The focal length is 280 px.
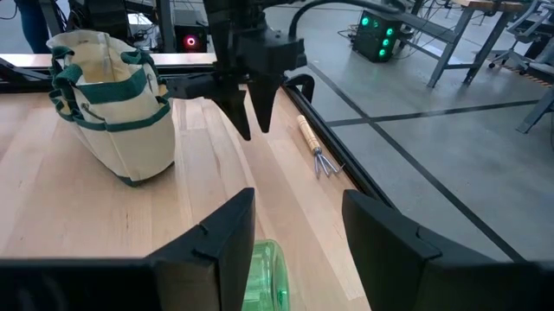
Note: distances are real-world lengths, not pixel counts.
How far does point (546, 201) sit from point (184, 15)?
9.565 ft

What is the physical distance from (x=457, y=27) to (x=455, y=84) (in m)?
0.67

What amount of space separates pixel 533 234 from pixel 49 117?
215.2 cm

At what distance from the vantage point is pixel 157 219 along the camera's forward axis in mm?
338

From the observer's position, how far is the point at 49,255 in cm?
28.8

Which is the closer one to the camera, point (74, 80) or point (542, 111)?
point (74, 80)

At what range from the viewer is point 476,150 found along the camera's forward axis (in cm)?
212.9

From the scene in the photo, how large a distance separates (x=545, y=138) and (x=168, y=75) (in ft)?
10.27

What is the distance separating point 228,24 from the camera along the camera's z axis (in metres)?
0.31

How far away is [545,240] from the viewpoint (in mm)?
1514

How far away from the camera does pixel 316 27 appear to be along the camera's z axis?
439.3cm

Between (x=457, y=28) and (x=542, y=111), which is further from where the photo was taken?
(x=457, y=28)

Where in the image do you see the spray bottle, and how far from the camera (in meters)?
[263, 276], 0.218 meters

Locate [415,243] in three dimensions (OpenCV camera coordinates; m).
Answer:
(0.032, 0.021, 0.064)

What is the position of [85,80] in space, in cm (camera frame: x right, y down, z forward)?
(-19.4, -7.4, 28.3)

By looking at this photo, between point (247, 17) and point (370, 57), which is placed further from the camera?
point (370, 57)

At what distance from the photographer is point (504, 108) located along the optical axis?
9.153ft

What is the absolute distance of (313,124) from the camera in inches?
21.02
